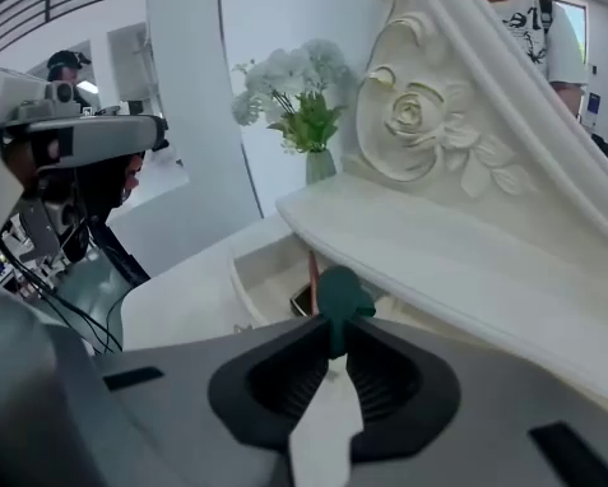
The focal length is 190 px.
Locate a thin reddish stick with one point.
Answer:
(311, 269)

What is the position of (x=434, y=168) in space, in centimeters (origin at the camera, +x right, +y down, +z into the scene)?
(13.7, -7.8, 16.5)

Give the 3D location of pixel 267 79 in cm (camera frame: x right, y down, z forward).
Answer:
(-4.7, -17.5, 16.7)

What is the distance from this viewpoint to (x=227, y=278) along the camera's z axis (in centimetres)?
28.7

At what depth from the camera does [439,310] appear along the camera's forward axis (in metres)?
0.110

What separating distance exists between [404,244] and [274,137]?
49.8 centimetres

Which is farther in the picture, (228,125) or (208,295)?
(228,125)

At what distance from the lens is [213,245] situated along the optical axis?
35.4 centimetres

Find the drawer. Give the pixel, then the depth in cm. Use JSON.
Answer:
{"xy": [260, 272], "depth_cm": 23.8}

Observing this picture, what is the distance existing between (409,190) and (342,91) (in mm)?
189

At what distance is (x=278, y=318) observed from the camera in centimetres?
21.6

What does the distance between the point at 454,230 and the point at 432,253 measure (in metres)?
0.048

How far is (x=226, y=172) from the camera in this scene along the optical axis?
75.7cm

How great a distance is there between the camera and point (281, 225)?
374 mm

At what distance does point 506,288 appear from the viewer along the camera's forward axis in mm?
99

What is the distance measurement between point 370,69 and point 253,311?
10.79 inches

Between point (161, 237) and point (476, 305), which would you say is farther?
point (161, 237)

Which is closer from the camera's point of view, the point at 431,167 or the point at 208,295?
the point at 431,167

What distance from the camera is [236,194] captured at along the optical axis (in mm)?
831
